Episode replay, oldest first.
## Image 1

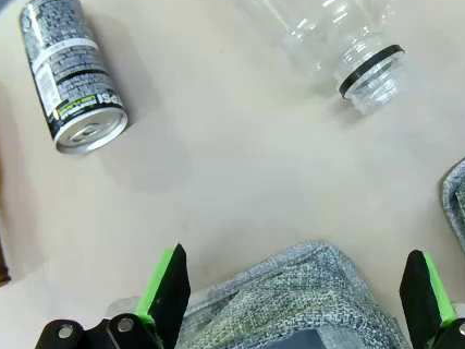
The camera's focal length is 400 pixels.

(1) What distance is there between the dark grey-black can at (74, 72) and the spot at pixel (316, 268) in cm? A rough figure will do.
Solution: 19
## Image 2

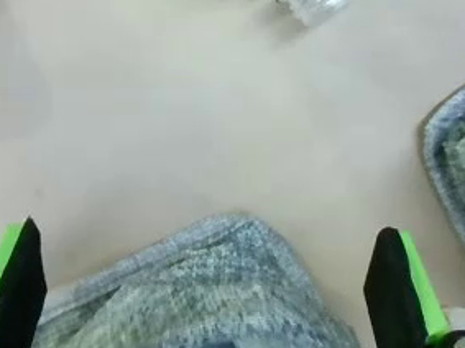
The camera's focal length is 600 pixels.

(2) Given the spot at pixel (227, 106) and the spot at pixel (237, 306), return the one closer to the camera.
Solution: spot at pixel (237, 306)
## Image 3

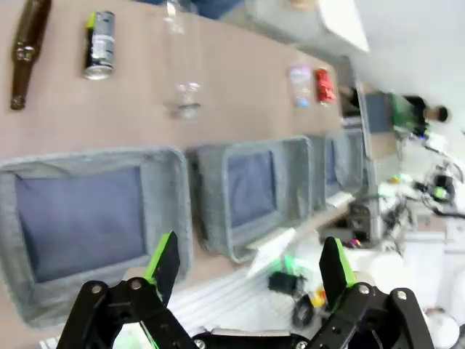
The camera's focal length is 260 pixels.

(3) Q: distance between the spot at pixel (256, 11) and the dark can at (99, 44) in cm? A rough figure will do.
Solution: 200
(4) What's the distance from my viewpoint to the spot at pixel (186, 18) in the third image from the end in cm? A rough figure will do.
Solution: 26
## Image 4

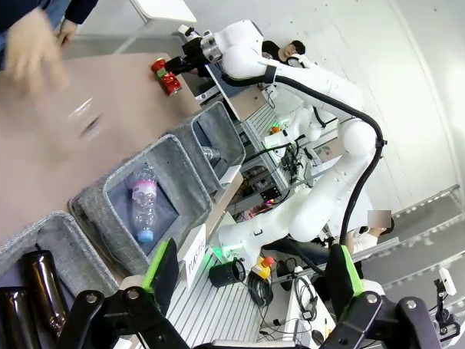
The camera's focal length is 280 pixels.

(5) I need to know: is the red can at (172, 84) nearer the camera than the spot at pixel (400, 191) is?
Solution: Yep.
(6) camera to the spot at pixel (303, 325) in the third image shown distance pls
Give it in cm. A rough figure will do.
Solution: 100
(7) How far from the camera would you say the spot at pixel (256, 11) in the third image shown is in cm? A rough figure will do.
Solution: 190
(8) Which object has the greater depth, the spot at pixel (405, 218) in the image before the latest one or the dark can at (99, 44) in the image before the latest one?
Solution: spot at pixel (405, 218) in the image before the latest one
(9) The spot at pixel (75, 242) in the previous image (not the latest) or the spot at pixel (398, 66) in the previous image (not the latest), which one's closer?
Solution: spot at pixel (75, 242) in the previous image (not the latest)
